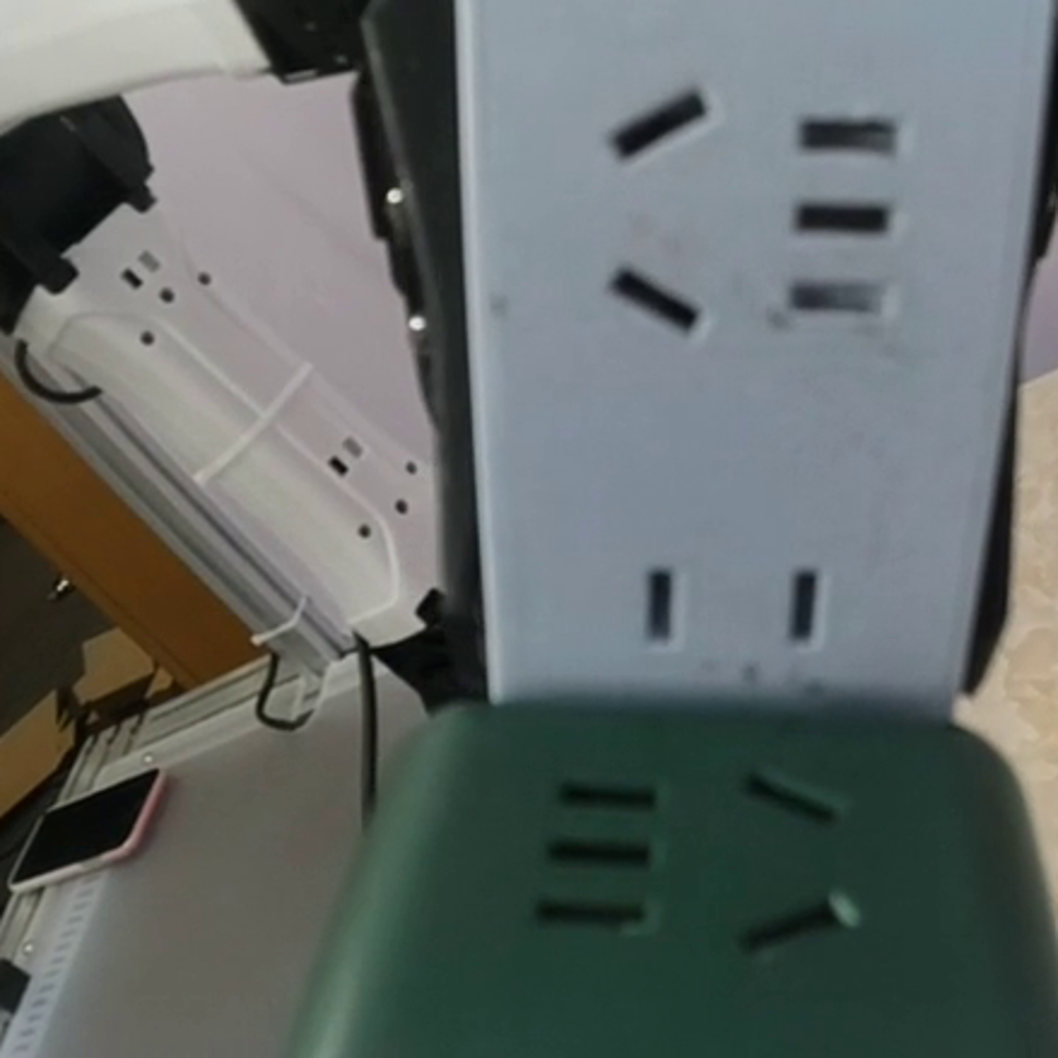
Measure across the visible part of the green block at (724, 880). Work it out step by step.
Actual span: about 5.4 cm
Edge pixels: (350, 880), (1044, 880)
Span in the image = 1044 - 350 = 694 px
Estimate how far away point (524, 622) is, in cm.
10.7
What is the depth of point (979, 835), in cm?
9.1
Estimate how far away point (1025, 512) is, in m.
0.566
